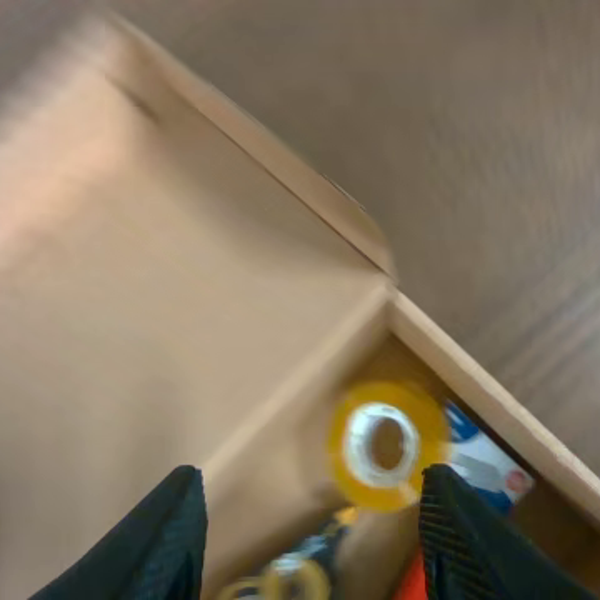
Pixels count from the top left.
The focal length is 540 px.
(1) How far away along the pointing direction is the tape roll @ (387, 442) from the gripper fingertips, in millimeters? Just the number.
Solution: 123
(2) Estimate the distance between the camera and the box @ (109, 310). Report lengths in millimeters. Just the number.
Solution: 208
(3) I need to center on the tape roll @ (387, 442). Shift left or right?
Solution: right
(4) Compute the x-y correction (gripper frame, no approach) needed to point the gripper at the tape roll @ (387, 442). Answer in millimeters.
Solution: 32 right, then 95 down
